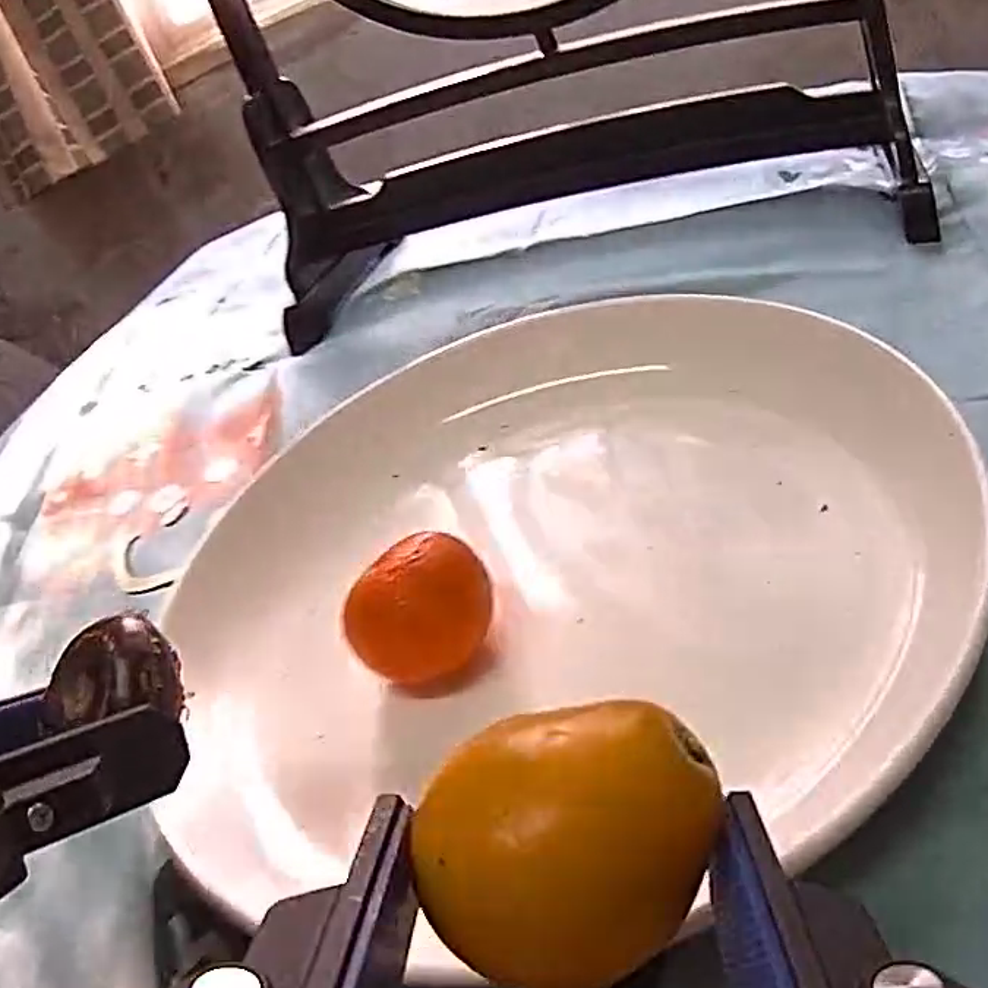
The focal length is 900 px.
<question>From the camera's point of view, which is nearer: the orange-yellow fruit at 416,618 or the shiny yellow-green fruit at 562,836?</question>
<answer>shiny yellow-green fruit</answer>
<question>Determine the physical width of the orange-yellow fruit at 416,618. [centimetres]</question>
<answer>4.4</answer>
